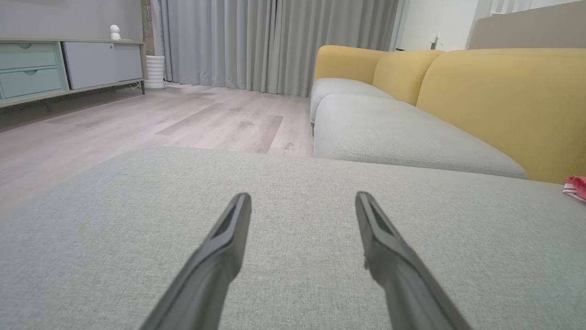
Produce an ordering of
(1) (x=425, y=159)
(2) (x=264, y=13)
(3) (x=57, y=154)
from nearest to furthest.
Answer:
(1) (x=425, y=159) → (3) (x=57, y=154) → (2) (x=264, y=13)

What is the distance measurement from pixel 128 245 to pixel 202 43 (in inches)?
151.42

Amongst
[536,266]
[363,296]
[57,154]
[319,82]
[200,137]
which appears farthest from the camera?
[319,82]

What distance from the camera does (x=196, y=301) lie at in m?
0.06

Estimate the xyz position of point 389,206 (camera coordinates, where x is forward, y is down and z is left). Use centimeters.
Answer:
(32.9, 5.3, -12.1)

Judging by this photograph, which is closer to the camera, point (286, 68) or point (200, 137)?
point (200, 137)

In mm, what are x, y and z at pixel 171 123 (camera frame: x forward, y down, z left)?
(1920, -295, 859)

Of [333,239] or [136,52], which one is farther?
[136,52]

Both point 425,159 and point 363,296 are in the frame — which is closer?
point 363,296

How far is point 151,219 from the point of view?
0.919 feet

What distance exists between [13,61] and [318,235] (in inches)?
82.45

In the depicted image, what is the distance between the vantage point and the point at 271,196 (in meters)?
0.33

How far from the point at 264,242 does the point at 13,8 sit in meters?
2.58

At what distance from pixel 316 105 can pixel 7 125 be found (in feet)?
6.21

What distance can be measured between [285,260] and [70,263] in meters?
0.18

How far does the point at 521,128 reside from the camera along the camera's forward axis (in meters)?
0.78

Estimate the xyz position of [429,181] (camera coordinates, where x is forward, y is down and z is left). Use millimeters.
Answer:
(418, 27, -219)

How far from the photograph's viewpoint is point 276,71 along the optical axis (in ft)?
11.90

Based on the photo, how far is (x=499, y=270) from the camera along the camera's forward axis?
0.790ft

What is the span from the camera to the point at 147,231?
26.2 centimetres

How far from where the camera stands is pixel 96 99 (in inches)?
92.92

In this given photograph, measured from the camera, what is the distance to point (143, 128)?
176.6cm

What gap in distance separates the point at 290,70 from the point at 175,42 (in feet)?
5.05
